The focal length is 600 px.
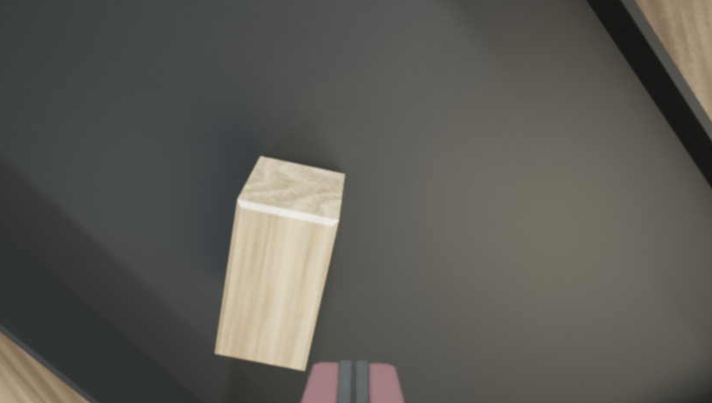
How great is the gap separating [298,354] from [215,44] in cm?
9.6

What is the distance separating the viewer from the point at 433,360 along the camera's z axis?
22.2 cm

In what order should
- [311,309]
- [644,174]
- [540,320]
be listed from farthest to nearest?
[540,320] > [644,174] > [311,309]

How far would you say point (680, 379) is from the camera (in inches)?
8.74

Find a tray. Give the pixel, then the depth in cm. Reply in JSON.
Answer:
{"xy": [456, 204], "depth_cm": 19.7}

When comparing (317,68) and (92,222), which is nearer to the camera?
(317,68)

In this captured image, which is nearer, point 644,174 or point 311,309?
point 311,309

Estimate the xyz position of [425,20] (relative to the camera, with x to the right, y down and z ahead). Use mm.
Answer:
(20, -53, 174)

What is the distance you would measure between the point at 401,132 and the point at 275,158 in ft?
0.14

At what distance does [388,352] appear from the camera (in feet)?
0.72

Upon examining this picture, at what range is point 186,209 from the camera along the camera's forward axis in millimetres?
200

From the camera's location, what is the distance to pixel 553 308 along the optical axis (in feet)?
0.69

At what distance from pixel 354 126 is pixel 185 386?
0.404 ft

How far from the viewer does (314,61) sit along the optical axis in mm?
179

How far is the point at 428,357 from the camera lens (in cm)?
22.2

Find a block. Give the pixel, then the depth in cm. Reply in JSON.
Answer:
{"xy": [278, 263], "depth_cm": 16.4}

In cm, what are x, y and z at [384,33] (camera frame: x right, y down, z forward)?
(0.8, -5.0, 17.6)

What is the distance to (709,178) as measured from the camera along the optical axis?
0.607ft

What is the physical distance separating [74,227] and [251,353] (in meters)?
0.08
